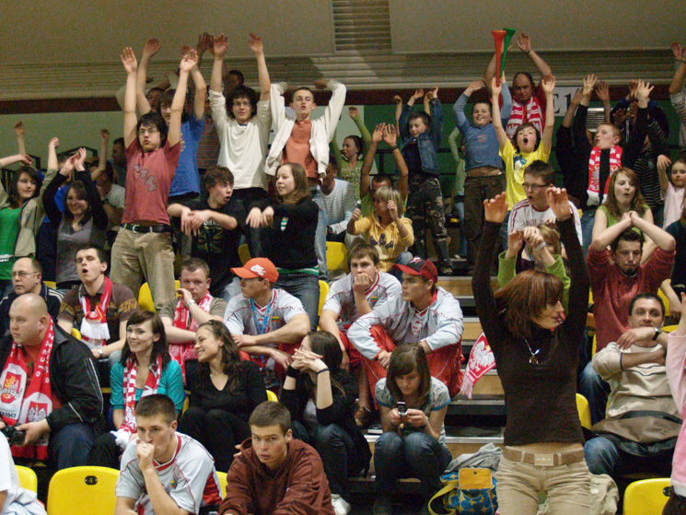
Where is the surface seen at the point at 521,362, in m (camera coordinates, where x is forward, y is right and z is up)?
(2.79, 0.61, -0.36)

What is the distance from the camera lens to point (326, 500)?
342 centimetres

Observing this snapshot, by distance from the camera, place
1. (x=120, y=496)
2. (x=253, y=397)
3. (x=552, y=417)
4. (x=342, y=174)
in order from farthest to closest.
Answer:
(x=342, y=174), (x=253, y=397), (x=120, y=496), (x=552, y=417)

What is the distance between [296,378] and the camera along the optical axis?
4285mm

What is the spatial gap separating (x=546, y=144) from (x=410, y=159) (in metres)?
1.24

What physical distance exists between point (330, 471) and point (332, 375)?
503 mm

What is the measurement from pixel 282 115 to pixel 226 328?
95.3 inches

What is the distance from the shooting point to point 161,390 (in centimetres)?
432

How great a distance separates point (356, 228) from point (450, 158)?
2566 mm

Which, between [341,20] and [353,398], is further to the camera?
[341,20]

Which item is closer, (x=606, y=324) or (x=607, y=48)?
(x=606, y=324)

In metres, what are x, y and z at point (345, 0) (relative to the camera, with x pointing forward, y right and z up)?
(7.92, 0.03, 2.47)

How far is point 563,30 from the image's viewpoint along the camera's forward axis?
7.63m

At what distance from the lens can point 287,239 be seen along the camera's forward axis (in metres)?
5.38

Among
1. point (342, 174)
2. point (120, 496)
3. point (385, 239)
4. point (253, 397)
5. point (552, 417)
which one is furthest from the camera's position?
point (342, 174)

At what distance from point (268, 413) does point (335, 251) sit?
10.3 ft

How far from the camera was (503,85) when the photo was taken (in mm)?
6858

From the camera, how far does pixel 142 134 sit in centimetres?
568

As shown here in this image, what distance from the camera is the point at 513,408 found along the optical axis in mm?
2801

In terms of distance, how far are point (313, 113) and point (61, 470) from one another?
16.9 ft

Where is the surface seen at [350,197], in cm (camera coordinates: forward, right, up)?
(658, 6, 48)

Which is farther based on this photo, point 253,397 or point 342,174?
point 342,174

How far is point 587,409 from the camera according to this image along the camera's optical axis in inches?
165
